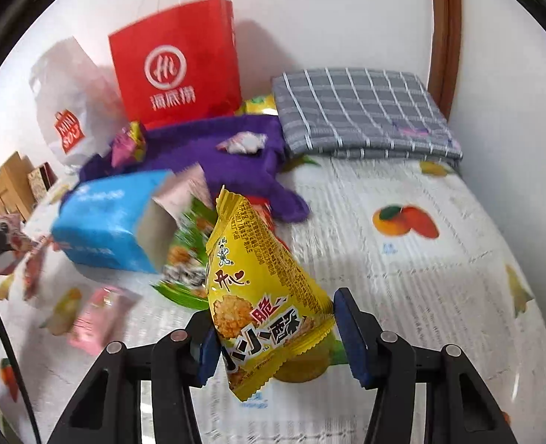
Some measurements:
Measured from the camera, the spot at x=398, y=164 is 0.303 m away.
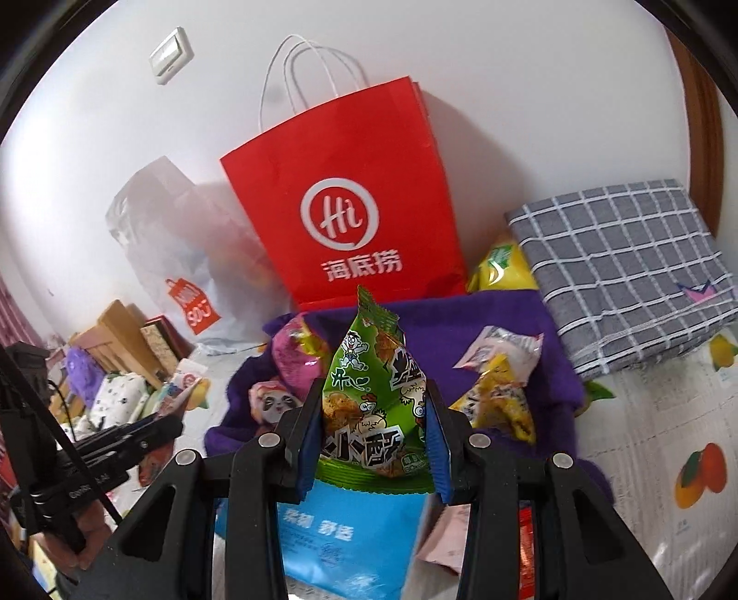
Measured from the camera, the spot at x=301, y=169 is 0.254 m away.
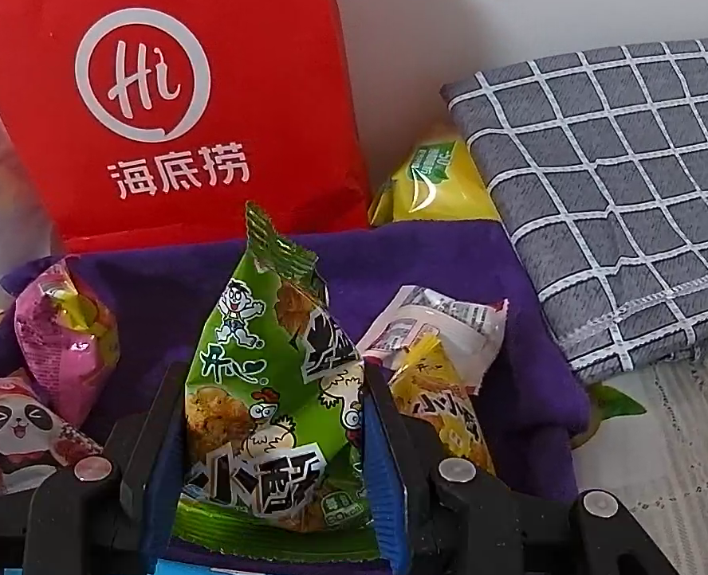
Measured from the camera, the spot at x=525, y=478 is 0.185 m away.
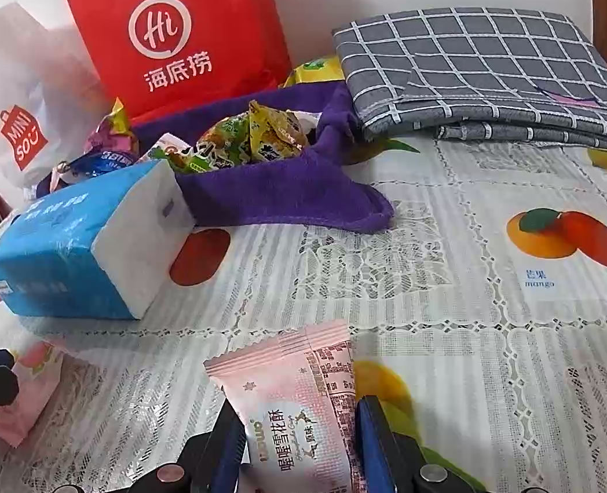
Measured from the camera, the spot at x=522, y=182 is 0.216 m away.
